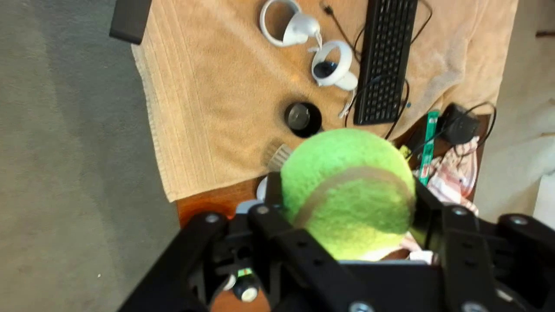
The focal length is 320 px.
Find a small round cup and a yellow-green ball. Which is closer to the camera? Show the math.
Small round cup: at (313, 121), depth ≈ 75.0 cm
Yellow-green ball: at (347, 195), depth ≈ 13.0 cm
Depths: 13.0 < 75.0
Closer to the camera: yellow-green ball
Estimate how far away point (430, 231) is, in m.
0.130
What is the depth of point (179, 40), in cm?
58.9
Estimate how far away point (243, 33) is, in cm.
62.9
